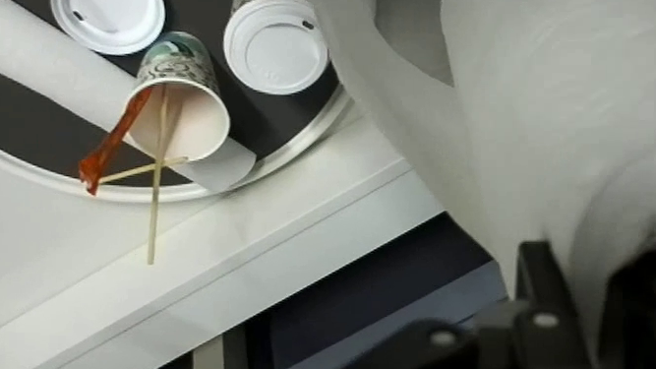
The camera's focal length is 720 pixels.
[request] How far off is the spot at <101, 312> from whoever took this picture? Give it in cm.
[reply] 89.0 cm
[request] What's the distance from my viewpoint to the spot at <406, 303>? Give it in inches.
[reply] 36.5 in
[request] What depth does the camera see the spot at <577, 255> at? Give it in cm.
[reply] 14.8 cm
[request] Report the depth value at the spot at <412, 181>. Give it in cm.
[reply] 79.2 cm
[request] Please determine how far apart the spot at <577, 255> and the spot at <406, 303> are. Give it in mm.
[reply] 791 mm
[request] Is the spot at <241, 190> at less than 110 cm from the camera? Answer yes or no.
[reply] Yes
